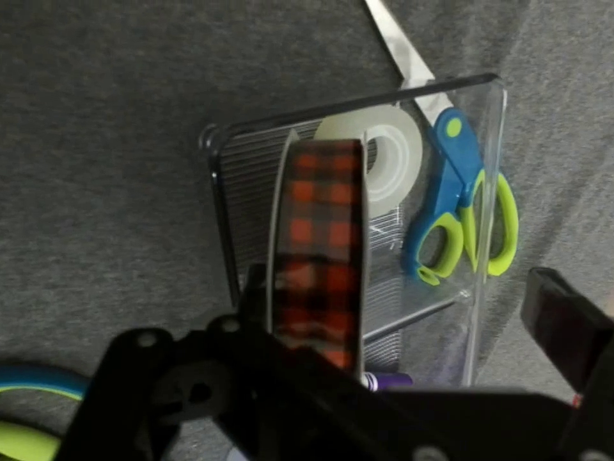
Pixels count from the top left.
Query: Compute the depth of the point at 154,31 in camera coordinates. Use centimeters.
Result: 17.8 cm
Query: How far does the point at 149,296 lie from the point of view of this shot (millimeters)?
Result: 215 mm
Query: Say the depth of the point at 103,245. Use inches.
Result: 7.7 in
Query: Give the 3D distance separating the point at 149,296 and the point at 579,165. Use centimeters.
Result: 30.7 cm
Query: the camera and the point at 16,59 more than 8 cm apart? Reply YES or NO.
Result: YES
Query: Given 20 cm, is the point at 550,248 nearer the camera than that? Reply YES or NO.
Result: NO
